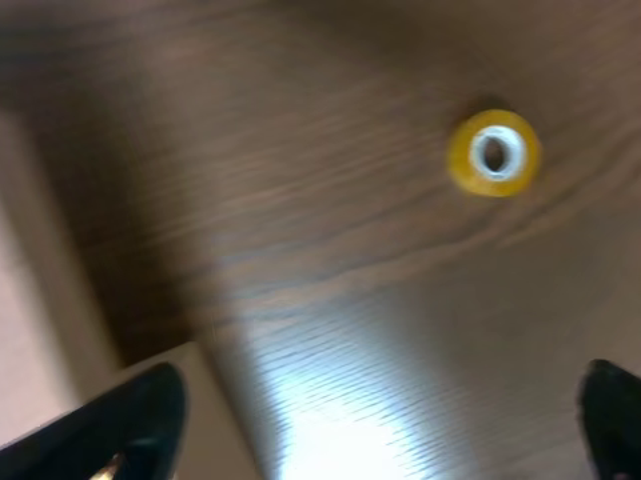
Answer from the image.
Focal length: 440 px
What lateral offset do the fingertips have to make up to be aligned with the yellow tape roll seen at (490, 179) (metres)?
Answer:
Close to 0.072 m to the right.
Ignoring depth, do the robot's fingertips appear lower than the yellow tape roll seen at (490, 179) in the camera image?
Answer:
Yes.
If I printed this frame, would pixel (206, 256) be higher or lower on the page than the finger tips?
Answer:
In the frame, pixel (206, 256) appears higher than the finger tips.
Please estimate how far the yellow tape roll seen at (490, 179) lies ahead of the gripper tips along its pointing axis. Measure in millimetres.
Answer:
Close to 203 mm.
